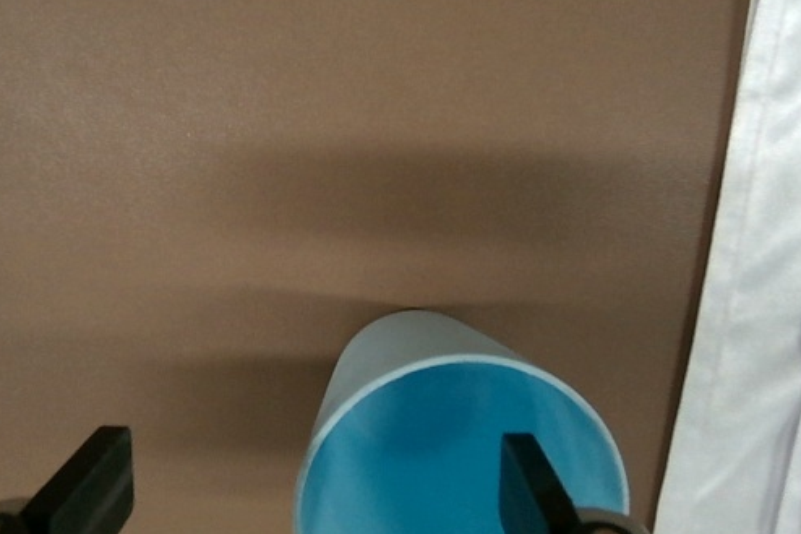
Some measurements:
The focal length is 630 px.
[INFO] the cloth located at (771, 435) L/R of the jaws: right
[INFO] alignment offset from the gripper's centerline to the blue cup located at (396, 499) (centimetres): right: 2.3, down: 2.8
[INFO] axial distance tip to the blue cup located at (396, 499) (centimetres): 3.2
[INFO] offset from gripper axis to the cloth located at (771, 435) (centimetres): right: 16.3, down: 2.2
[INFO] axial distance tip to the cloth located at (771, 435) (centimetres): 6.4
